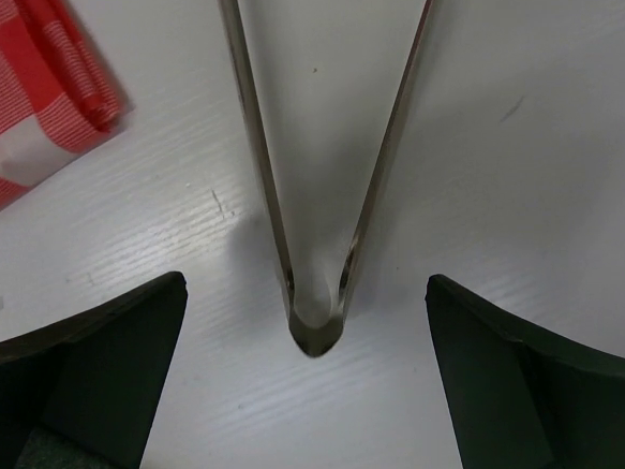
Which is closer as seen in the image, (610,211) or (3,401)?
(3,401)

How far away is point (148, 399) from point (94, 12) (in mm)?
148

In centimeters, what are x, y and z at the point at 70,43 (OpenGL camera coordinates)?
(-9.4, 7.4, -16.2)

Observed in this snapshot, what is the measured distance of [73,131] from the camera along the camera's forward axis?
0.163 meters

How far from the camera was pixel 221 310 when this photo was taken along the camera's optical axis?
18.9 cm

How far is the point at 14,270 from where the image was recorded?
7.61 inches

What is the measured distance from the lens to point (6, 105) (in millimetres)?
163

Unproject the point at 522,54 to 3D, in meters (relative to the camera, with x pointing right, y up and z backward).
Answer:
(0.080, 0.069, -0.156)

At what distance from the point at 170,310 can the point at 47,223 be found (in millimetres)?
91

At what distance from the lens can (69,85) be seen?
0.162 m

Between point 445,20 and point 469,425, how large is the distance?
0.457ft

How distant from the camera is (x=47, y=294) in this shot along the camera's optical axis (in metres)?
0.194

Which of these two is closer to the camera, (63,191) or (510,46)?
(510,46)

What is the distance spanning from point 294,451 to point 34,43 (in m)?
0.205

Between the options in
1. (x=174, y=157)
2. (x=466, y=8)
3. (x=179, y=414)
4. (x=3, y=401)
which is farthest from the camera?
(x=179, y=414)

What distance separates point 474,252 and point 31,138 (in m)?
0.182

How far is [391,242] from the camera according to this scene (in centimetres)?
17.6

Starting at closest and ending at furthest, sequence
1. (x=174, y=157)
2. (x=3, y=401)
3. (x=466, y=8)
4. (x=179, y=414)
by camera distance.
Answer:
(x=3, y=401) < (x=466, y=8) < (x=174, y=157) < (x=179, y=414)

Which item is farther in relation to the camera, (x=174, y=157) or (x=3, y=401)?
(x=174, y=157)

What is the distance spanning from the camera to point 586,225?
167 millimetres

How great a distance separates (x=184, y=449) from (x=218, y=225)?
0.370ft

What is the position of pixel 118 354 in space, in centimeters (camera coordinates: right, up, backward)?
(-4.8, -2.9, -10.4)

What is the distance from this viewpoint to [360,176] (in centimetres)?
17.1
